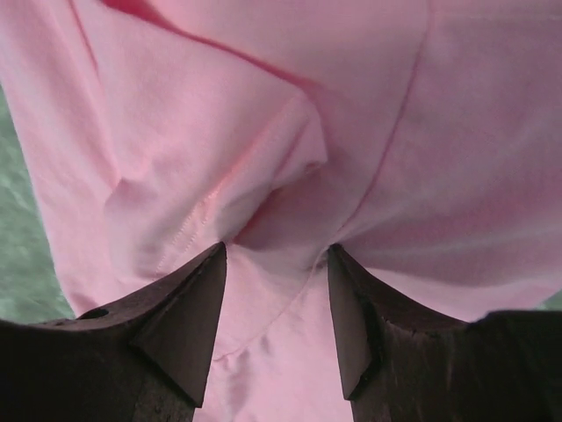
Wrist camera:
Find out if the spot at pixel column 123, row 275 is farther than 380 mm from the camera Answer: No.
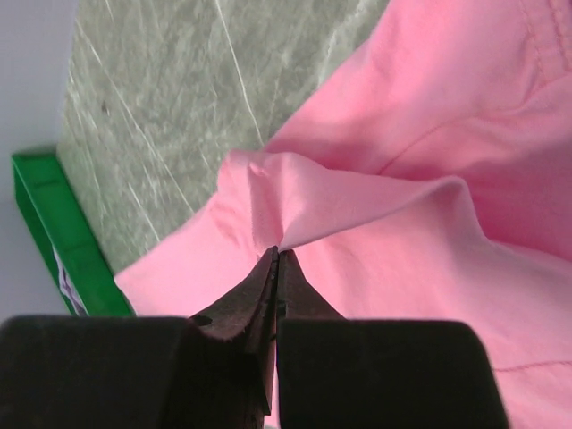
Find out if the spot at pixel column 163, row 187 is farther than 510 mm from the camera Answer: No.
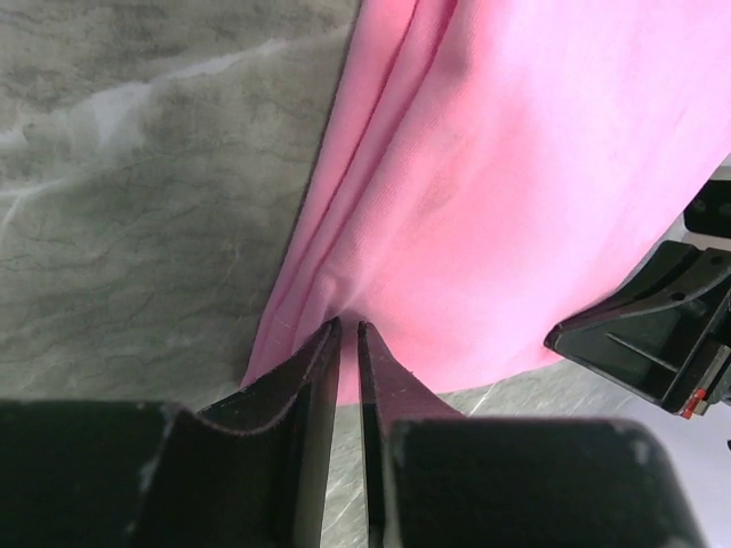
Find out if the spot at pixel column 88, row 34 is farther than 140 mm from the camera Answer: No.
